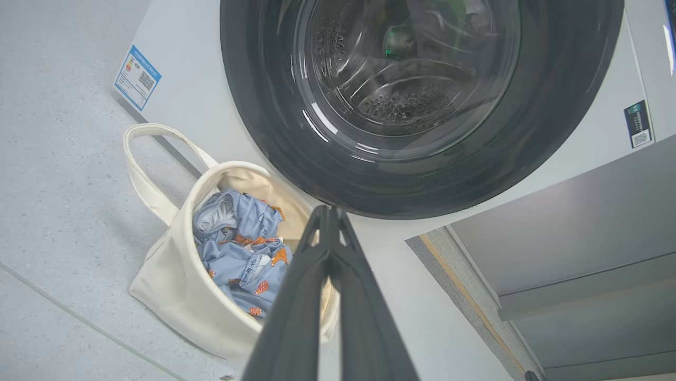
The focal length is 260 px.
> What's the distance from my viewpoint to the point at (71,96)? No need to be exact. Say it as you would aloud.
forty-six centimetres
> Q: distance between the point at (210,70) and the point at (283,170)? No need to be exact. Say it as you would aloud.
twenty centimetres
> Which is closer: the point at (210,70), the point at (579,85)?
the point at (579,85)
> What's the distance to the point at (283,170) from the camera position? No need to be exact. Say it as you would aloud.
forty-six centimetres
> What's the z-distance of the point at (430,154) from the camera? No need to be exact. Say it as you would aloud.
forty-two centimetres
> Which would the camera see as farther away: the point at (148,368) or the point at (148,153)?
the point at (148,153)
> How much distance lies between the point at (430,154) and the point at (148,368), point to point? No need to be exact. Say it as you would aloud.
fifty-seven centimetres
> What's the as-the-crow-flies distance from the point at (148,153) to the point at (71,96)? No need to be exact. Say it as you would aloud.
sixteen centimetres
